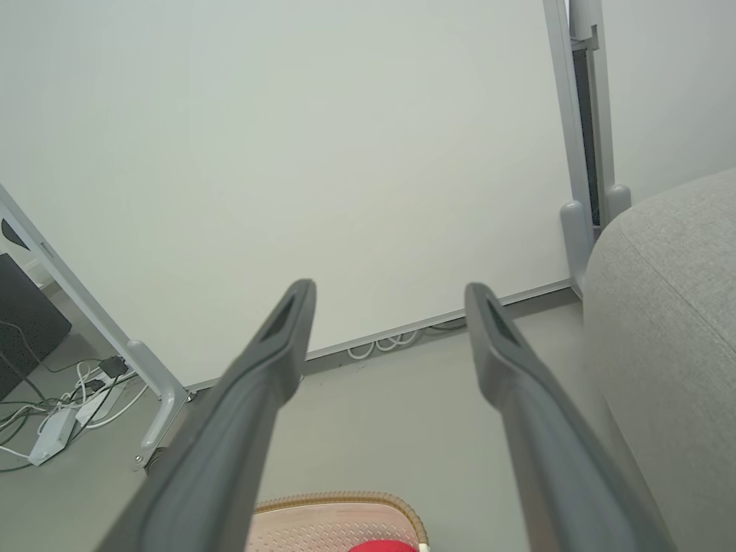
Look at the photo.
**Question:** When you look at this photo, can you tell me which of the two, the spot at pixel (x=535, y=443) or the spot at pixel (x=37, y=531), is positioned farther away from the camera that took it?
**Answer:** The spot at pixel (x=37, y=531)

**Question:** What's the depth of the spot at pixel (x=92, y=310) in this frame in m?
**Answer:** 0.811 m

**Question:** What's the depth to the spot at pixel (x=210, y=299) in m?
**Answer:** 0.786 m

